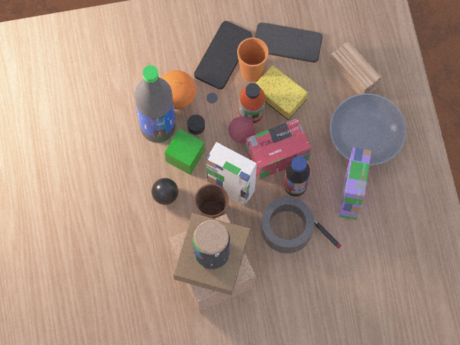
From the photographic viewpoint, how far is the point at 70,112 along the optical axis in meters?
2.855

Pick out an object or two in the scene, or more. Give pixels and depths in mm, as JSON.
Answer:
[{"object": "cap", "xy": [195, 124], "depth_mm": 2823}, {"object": "ball", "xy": [164, 191], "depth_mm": 2742}]

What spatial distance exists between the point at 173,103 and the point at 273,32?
0.287 metres

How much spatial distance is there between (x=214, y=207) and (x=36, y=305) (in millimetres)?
422

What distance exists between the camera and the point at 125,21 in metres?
2.923

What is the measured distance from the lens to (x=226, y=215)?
2.685m

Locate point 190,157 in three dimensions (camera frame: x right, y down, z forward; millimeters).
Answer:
(-83, -32, 2761)

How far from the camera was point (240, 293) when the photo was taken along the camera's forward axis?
8.959 ft

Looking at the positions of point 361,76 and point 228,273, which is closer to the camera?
point 228,273

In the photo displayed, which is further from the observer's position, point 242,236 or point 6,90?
point 6,90

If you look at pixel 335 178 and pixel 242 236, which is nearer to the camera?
pixel 242 236

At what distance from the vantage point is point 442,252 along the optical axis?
9.060 ft

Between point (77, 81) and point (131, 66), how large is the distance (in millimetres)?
120

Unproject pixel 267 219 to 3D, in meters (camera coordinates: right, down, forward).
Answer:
(0.076, 0.097, 2.732)

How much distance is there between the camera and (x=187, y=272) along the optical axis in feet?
8.555

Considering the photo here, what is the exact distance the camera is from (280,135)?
2.759 meters

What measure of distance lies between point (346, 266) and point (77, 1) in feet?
4.695

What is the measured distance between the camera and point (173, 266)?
2750 mm
